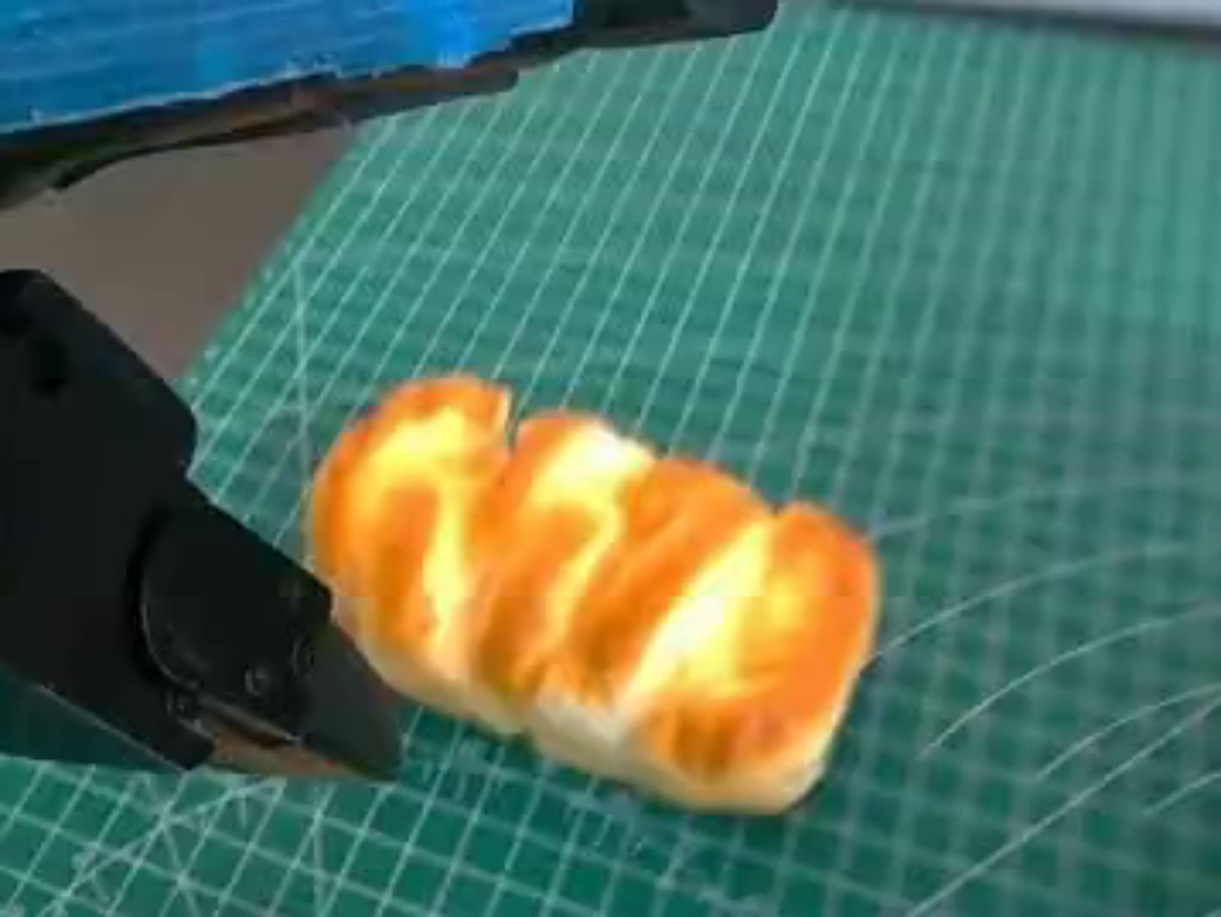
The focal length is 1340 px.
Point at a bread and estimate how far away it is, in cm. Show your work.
Position in the image: (581, 591)
Opposite edges: (314, 481), (847, 699)
Span in the image = √((847 − 314)² + (699 − 481)²) = 576 px
True span ≈ 10.9 cm
Depth = focal length × true span / span in the image = 1340 × 10.9 / 576 = 25.4 cm
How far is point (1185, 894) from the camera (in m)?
0.23
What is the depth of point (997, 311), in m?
0.33
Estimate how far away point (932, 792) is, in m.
0.25
